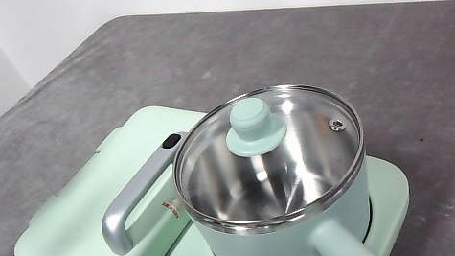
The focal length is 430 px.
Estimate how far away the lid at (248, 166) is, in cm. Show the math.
Actual size ≈ 15.2 cm
Opposite edges: (178, 192), (359, 125)
Apparent size = √((359 − 178)² + (192 − 125)²) = 193 px
Depth = focal length × actual size / apparent size = 430 × 15.2 / 193 = 33.9 cm
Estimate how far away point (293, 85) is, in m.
0.378
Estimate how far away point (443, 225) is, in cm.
40.6
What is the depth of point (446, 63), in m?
0.545
